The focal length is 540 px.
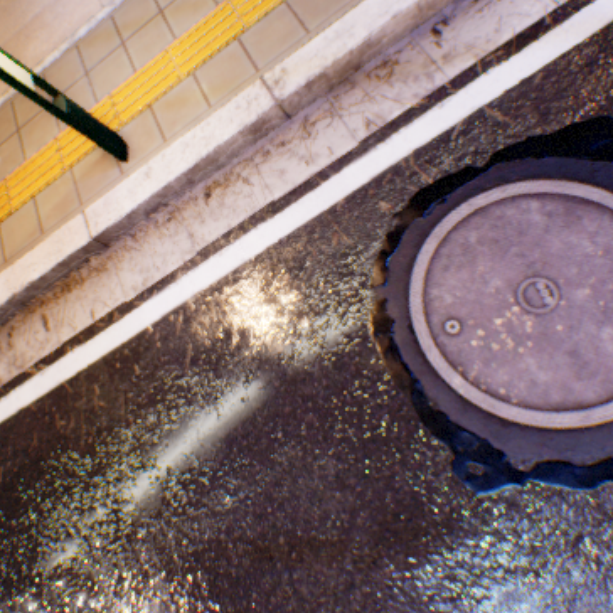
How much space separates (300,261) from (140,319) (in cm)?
104

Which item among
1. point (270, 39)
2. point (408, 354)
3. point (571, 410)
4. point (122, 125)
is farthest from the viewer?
point (122, 125)

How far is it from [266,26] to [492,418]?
2.39m

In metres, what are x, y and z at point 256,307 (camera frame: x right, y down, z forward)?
(-0.27, -0.01, 2.86)

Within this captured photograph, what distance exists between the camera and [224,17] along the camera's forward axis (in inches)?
123

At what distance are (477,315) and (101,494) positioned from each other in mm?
2147

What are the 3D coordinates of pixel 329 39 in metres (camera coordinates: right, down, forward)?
(0.12, -1.46, 2.80)

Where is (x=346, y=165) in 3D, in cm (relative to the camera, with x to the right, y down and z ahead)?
(20, -76, 284)

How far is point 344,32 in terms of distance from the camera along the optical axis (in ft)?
9.11

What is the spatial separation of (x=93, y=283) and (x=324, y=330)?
1576 mm

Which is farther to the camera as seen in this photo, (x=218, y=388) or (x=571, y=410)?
(x=218, y=388)

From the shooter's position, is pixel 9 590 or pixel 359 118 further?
pixel 9 590

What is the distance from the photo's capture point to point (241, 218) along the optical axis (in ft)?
9.85

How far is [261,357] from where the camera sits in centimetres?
278

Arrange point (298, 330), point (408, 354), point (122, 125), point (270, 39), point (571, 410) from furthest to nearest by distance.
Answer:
point (122, 125) > point (270, 39) > point (298, 330) > point (408, 354) > point (571, 410)

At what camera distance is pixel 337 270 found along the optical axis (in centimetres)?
273

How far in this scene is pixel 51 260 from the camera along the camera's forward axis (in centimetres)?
322

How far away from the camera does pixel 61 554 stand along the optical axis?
117 inches

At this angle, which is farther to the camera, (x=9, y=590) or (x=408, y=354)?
(x=9, y=590)

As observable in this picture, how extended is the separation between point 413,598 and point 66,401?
6.93 ft

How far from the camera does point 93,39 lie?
3.58m

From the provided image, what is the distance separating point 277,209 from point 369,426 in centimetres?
122

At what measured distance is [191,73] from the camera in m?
3.13
